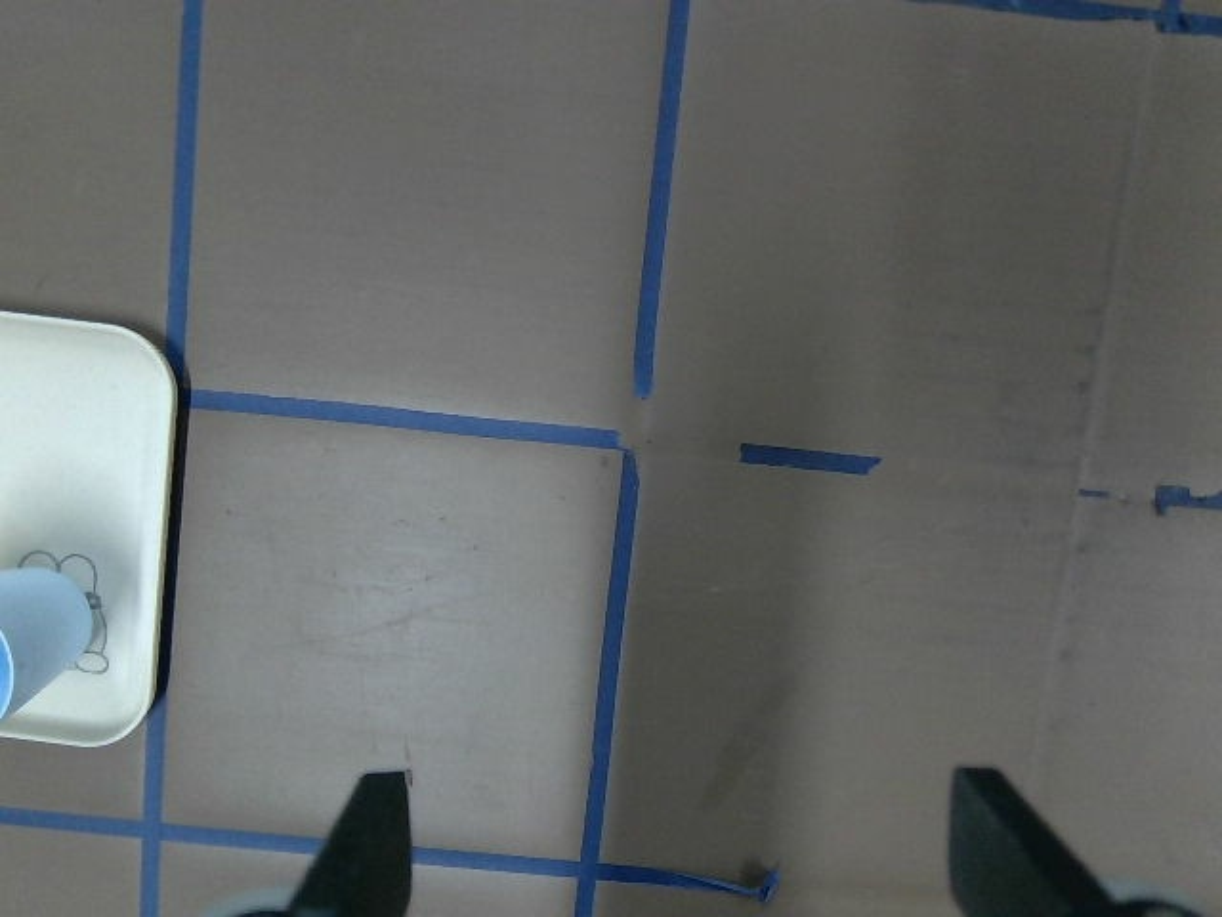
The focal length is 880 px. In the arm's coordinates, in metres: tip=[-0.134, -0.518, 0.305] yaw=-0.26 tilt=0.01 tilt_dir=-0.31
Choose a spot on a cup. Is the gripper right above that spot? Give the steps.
Cup: pixel (44, 606)
Spot straight below the gripper: (635, 509)
Error right in the picture ≈ -0.288 m
Error up in the picture ≈ -0.037 m
Picture right, in the arm's axes = (cos(yaw), sin(yaw)) = (cos(-0.26), sin(-0.26)) = (0.966, -0.257)
Picture up, in the arm's axes = (-sin(yaw), cos(yaw)) = (0.257, 0.966)
Move = error right · picture right + error up · picture up = -0.288 · (0.966, -0.257) + (-0.037) · (0.257, 0.966) = (-0.288, 0.038) m
Target = tip + move = (-0.134, -0.518) + (-0.288, 0.038) = (-0.422, -0.480) m
Length of the move = √((-0.288)² + 0.038²) = 0.290 m
Lined up (within 0.02 m)? 0.290 ≥ 0.02, so no
